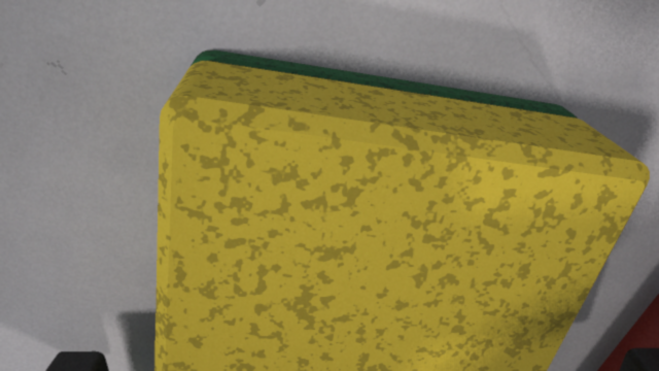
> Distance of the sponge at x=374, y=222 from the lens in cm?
6.7 cm
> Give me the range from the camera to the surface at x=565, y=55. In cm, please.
8.5 cm
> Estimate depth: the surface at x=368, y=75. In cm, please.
8.2 cm
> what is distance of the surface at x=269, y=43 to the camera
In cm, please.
8.0 cm
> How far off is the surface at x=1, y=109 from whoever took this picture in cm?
8.2 cm
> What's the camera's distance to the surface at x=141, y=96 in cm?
8.3 cm
